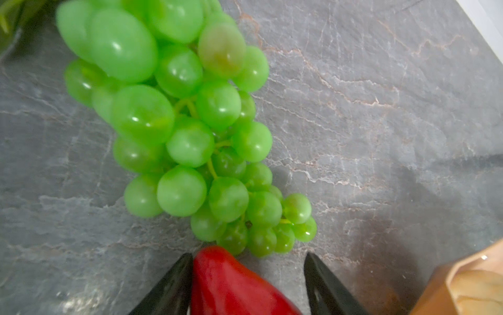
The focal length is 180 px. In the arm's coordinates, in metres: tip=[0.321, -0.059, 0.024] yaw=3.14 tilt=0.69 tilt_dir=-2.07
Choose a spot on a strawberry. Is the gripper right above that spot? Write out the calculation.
Strawberry: at (228, 283)
Going straight down, the gripper lands at: (235, 248)
Error right in the image ≈ -0.017 m
Error up in the image ≈ 0.003 m
Image right, in the arm's axes = (cos(yaw), sin(yaw)) = (cos(3.14), sin(3.14)) = (-1.000, 0.002)
Image up, in the arm's axes = (-sin(yaw), cos(yaw)) = (-0.002, -1.000)
Move = error right * image right + error up * image up = -0.017 * (-1.000, 0.002) + 0.003 * (-0.002, -1.000) = (0.017, -0.003) m
Target = tip + move = (0.321, -0.059) + (0.017, -0.003) = (0.338, -0.062) m
Length of the move = sqrt(0.017^2 + (-0.003)^2) = 0.017 m
Lined up (within 0.02 m)? 0.017 < 0.02, so yes
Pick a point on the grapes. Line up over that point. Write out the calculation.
Grapes: at (185, 130)
Going straight down, the gripper lands at: (235, 248)
Error right in the image ≈ -0.035 m
Error up in the image ≈ 0.057 m
Image right, in the arm's axes = (cos(yaw), sin(yaw)) = (cos(3.14), sin(3.14)) = (-1.000, 0.002)
Image up, in the arm's axes = (-sin(yaw), cos(yaw)) = (-0.002, -1.000)
Move = error right * image right + error up * image up = -0.035 * (-1.000, 0.002) + 0.057 * (-0.002, -1.000) = (0.035, -0.057) m
Target = tip + move = (0.321, -0.059) + (0.035, -0.057) = (0.356, -0.116) m
Length of the move = sqrt(0.035^2 + (-0.057)^2) = 0.067 m
Already lined up (within 0.02 m)? 0.067 >= 0.02, so no
